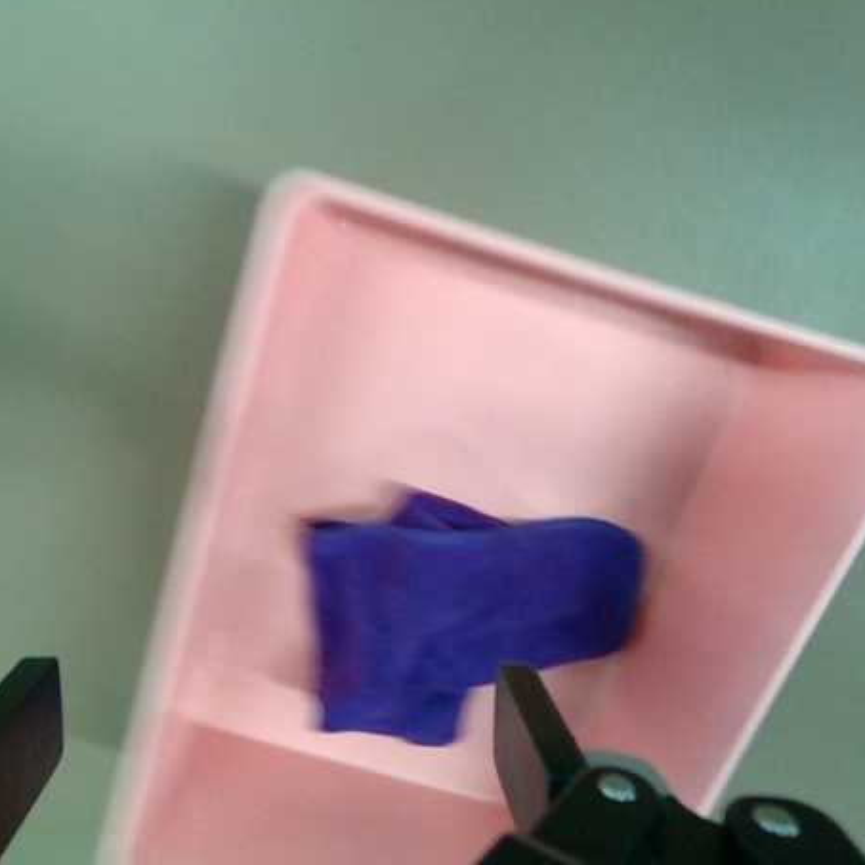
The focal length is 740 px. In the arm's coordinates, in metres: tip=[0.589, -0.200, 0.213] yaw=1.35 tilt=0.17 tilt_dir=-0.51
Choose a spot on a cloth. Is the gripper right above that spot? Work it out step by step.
Cloth: at (474, 608)
Spot straight below the gripper: (329, 412)
Error right in the picture ≈ 0.074 m
Error up in the picture ≈ -0.100 m
Picture right, in the arm's axes = (cos(yaw), sin(yaw)) = (cos(1.35), sin(1.35)) = (0.219, 0.976)
Picture up, in the arm's axes = (-sin(yaw), cos(yaw)) = (-0.976, 0.219)
Move = error right × picture right + error up × picture up = 0.074 × (0.219, 0.976) + (-0.100) × (-0.976, 0.219) = (0.114, 0.050) m
New position = tip + move = (0.589, -0.200) + (0.114, 0.050) = (0.703, -0.150) m
Distance to move = √(0.114² + 0.050²) = 0.124 m
Lined up (within 0.02 m)? 0.124 ≥ 0.02, so no
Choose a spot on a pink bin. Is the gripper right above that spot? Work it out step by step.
Pink bin: at (220, 505)
Spot straight below the gripper: (329, 412)
Error right in the picture ≈ -0.040 m
Error up in the picture ≈ -0.014 m
Picture right, in the arm's axes = (cos(yaw), sin(yaw)) = (cos(1.35), sin(1.35)) = (0.219, 0.976)
Picture up, in the arm's axes = (-sin(yaw), cos(yaw)) = (-0.976, 0.219)
Move = error right × picture right + error up × picture up = -0.040 × (0.219, 0.976) + (-0.014) × (-0.976, 0.219) = (0.005, -0.042) m
New position = tip + move = (0.589, -0.200) + (0.005, -0.042) = (0.594, -0.242) m
Distance to move = √(0.005² + (-0.042)²) = 0.042 m
Lined up (within 0.02 m)? 0.042 ≥ 0.02, so no
